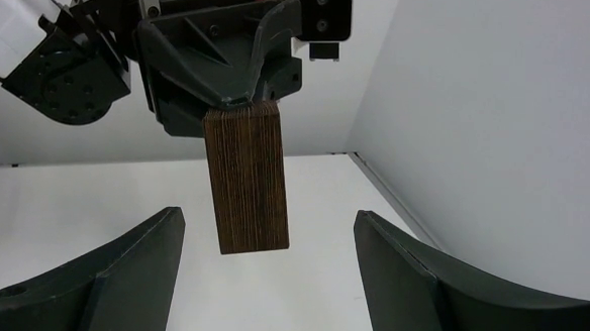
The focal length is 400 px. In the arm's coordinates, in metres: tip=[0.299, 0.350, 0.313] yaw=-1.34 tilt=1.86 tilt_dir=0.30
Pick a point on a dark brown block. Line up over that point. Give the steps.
Dark brown block: at (242, 136)
Spot straight below the gripper: below the image
Offset right in the image ≈ -0.015 m
Offset up in the image ≈ 0.020 m
Image right, in the arm's axes = (cos(yaw), sin(yaw)) = (cos(-1.34), sin(-1.34)) = (0.229, -0.973)
Image up, in the arm's axes = (-sin(yaw), cos(yaw)) = (0.973, 0.229)
Move = offset right · image right + offset up · image up = -0.015 · (0.229, -0.973) + 0.020 · (0.973, 0.229) = (0.016, 0.019) m
Target = tip + move = (0.299, 0.350) + (0.016, 0.019) = (0.315, 0.369) m
Length of the move = √(0.016² + 0.019²) = 0.025 m
Lined up already (within 0.02 m)? 0.025 ≥ 0.02, so no
